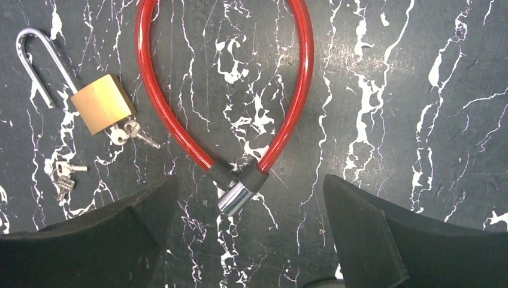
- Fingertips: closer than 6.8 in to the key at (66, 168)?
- no
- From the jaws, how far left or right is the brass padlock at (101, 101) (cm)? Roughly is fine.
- left by 15 cm
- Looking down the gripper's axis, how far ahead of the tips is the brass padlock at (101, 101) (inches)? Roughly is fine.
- roughly 5 in
